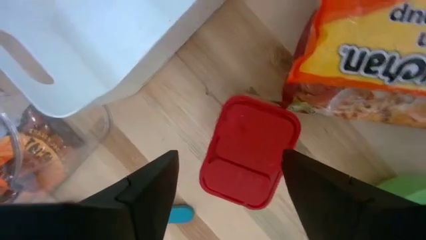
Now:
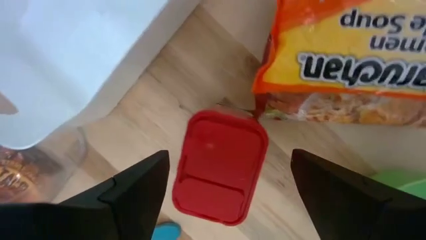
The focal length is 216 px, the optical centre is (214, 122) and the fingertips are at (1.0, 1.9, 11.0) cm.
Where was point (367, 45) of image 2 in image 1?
[415, 42]
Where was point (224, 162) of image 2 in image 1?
[254, 146]
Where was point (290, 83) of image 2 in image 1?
[328, 75]
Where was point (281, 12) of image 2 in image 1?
[326, 3]
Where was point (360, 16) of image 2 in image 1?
[412, 11]
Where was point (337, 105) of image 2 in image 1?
[368, 102]
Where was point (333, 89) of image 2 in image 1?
[371, 85]
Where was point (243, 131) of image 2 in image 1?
[278, 118]
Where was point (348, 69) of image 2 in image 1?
[390, 65]
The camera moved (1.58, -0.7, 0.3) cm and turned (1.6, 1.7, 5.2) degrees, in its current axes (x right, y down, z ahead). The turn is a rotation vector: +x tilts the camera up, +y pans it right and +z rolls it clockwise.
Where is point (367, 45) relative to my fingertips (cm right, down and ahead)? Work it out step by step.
In image 1: (415, 42)
Lens distortion: small
Corrected for the turn = (415, 42) rotated by (-1.6, -1.7, -5.2) degrees = (394, 34)
Shift in x = 394 − 367 = 27 px
Pixels from centre = 394 − 214 = 180 px
Depth = (focal length × move right − pixels from centre × move ahead) ÷ shift = (216 × 1.58 − 180 × 0.3) ÷ 27 = (341.28 − 54) ÷ 27 = 287.28 ÷ 27 = 10.6 cm
Right of the camera = (x − centre x) × depth ÷ focal length = (367 − 214) × 10.6 ÷ 216 = 7.5 cm
Down from the camera = (y − centre y) × depth ÷ focal length = (45 − 122) × 10.6 ÷ 216 = -3.8 cm
From the fingertips = (right, down, depth) − fingertips = (7.5, -3.8, 10.6) − (1.0, 1.9, 11.0) = (6.5, -5.7, -0.4) cm
Between the fingers? no
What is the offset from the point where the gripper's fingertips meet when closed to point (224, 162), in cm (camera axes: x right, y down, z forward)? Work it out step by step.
In image 1: (254, 146)
Lens distortion: small
Corrected for the turn = (254, 146) rotated by (-1.6, -1.7, -5.2) degrees = (250, 149)
Shift in x = 250 − 224 = 26 px
Pixels from centre = 250 − 214 = 36 px
Depth = (focal length × move right − pixels from centre × move ahead) ÷ shift = (216 × 1.58 − 36 × 0.3) ÷ 26 = (341.28 − 10.8) ÷ 26 = 330.48 ÷ 26 = 12.7 cm
Right of the camera = (x − centre x) × depth ÷ focal length = (224 − 214) × 12.7 ÷ 216 = 0.6 cm
Down from the camera = (y − centre y) × depth ÷ focal length = (162 − 122) × 12.7 ÷ 216 = 2.4 cm
From the fingertips = (right, down, depth) − fingertips = (0.6, 2.4, 12.7) − (1.0, 1.9, 11.0) = (-0.4, 0.5, 1.7) cm
Between the fingers? maybe
